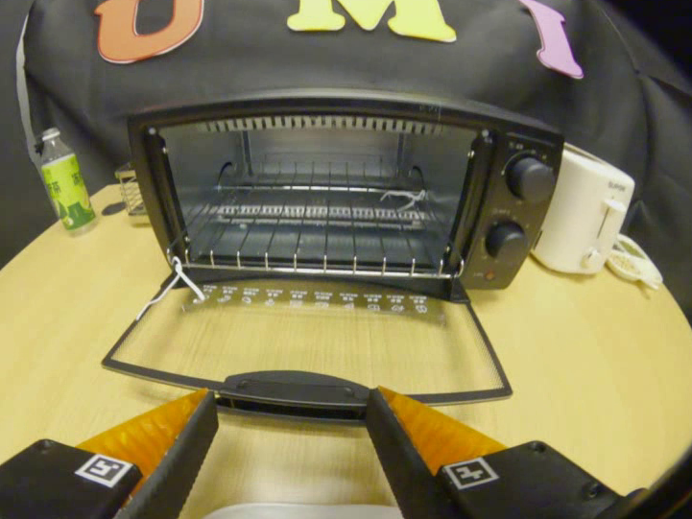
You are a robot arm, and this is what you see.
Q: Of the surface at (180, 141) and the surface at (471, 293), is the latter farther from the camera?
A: yes
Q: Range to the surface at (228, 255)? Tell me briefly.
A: It's about 27.7 cm away.
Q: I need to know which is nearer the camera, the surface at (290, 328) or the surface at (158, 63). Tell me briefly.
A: It's the surface at (290, 328).
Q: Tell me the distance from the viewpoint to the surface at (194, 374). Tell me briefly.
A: About 19.8 cm.
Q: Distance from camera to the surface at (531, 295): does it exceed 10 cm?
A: yes
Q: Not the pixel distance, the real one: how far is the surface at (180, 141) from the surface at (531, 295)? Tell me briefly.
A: Best guess: 40.1 cm.
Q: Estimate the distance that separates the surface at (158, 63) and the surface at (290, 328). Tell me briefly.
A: Looks like 64.2 cm.
